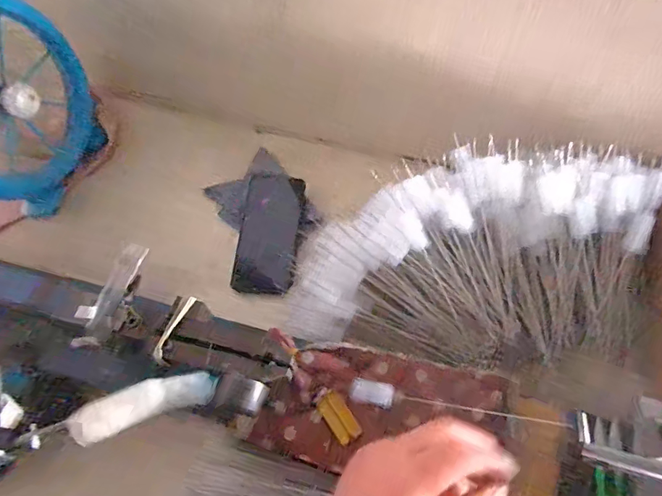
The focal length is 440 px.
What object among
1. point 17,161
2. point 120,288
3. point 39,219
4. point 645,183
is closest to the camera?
point 120,288

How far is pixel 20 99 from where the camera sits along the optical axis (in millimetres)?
537

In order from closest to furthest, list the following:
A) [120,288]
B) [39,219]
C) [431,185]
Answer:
[120,288] < [431,185] < [39,219]

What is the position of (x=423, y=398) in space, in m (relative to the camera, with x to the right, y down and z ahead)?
(0.091, 0.147, 0.421)

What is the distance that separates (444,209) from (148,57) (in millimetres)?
546

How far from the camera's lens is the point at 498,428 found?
0.42 meters

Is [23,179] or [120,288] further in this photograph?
[23,179]

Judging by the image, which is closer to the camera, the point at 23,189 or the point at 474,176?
the point at 474,176

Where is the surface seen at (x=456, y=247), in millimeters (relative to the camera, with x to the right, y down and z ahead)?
(131, -1, 449)

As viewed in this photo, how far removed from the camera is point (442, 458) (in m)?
0.25

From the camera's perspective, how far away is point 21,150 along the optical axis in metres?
0.58

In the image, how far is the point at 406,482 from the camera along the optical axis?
248mm

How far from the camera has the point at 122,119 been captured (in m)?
0.70

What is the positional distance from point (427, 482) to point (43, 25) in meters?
0.67

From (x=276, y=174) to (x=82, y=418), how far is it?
363mm

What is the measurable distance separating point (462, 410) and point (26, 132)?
2.013 ft

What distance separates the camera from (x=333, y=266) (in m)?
0.46

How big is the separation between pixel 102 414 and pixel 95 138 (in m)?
0.48

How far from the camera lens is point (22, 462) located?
50.0 cm

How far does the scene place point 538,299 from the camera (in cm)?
47.1

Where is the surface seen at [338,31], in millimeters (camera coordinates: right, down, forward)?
(11, -273, 553)

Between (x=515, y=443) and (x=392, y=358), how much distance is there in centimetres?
14.3

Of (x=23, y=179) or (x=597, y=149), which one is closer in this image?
(x=597, y=149)
